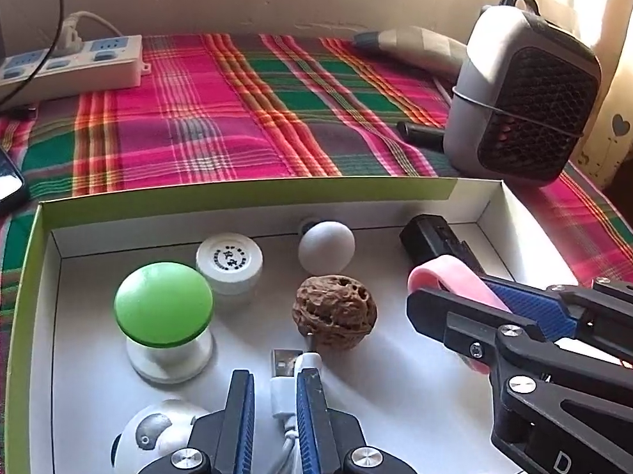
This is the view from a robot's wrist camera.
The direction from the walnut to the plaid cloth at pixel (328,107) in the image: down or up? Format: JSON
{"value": "up"}
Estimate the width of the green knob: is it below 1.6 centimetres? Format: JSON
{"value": false}
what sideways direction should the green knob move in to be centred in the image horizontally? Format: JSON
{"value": "right"}
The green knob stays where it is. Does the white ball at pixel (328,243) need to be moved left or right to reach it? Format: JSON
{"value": "left"}
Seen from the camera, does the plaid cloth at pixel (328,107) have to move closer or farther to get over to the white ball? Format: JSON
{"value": "closer"}
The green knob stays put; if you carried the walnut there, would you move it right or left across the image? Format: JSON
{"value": "left"}
